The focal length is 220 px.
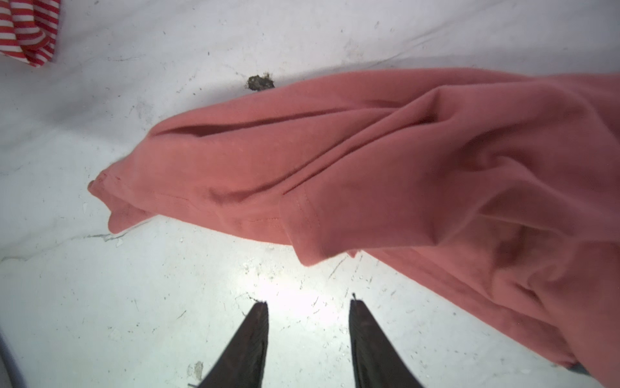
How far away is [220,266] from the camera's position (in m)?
0.193

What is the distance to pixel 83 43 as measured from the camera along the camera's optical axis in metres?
0.216

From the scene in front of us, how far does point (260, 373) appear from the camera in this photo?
0.082 metres

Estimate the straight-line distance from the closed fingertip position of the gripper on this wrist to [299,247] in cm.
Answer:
4.4

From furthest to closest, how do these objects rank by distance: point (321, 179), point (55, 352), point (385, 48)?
point (55, 352), point (385, 48), point (321, 179)

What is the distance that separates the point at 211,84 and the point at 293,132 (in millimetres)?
100

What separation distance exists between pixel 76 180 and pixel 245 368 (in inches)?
11.23

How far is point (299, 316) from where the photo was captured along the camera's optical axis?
17.8 cm

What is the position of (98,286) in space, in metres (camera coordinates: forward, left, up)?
(0.230, 0.221, -0.097)

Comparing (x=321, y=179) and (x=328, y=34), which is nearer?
(x=321, y=179)

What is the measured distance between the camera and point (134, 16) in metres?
0.199

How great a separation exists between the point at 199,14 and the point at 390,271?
0.809 feet

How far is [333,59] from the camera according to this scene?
159 millimetres

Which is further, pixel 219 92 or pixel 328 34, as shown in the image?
pixel 219 92

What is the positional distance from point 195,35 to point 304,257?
0.635 ft

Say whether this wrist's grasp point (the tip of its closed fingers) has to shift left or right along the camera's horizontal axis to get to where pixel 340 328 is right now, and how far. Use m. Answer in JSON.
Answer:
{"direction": "right", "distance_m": 0.028}

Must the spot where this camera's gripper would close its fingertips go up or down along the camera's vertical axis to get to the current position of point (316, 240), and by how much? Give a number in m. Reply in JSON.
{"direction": "up", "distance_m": 0.021}

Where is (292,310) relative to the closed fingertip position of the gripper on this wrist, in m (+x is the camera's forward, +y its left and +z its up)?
(0.084, 0.010, -0.043)

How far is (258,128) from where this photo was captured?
13.9 centimetres

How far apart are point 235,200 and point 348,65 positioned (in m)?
0.123

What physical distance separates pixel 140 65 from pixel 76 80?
8.4 centimetres

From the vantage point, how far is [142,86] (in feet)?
0.662

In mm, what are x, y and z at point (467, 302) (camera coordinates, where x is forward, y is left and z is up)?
(143, -106, -71)

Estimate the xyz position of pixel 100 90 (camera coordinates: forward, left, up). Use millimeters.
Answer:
(214, 203, 91)

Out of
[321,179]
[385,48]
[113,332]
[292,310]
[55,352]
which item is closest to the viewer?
[321,179]

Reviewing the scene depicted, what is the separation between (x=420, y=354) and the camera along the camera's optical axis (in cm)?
15.7

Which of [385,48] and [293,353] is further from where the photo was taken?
[293,353]
